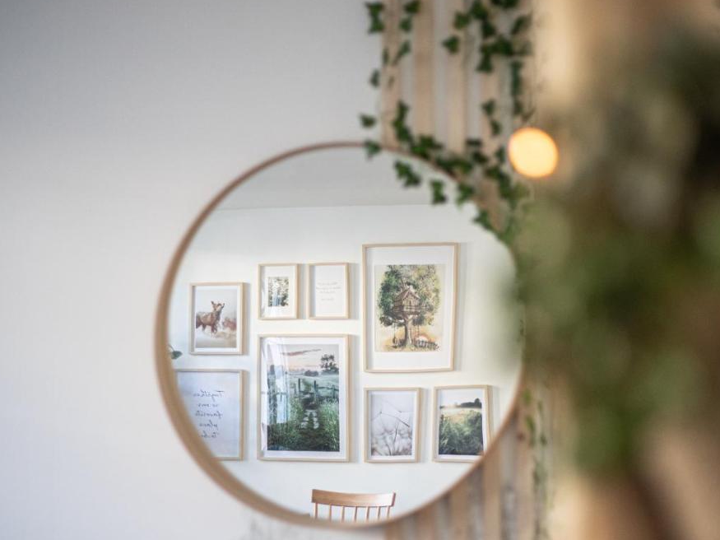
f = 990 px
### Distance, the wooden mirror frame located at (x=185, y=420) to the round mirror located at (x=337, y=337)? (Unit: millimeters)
approximately 330 millimeters

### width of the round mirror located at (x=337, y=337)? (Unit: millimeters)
approximately 679 millimeters

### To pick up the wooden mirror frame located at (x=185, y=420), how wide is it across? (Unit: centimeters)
approximately 68.0 centimeters

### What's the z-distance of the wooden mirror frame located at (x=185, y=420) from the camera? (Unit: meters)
approximately 1.826 meters

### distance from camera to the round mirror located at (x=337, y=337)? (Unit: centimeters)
approximately 176.7 centimeters

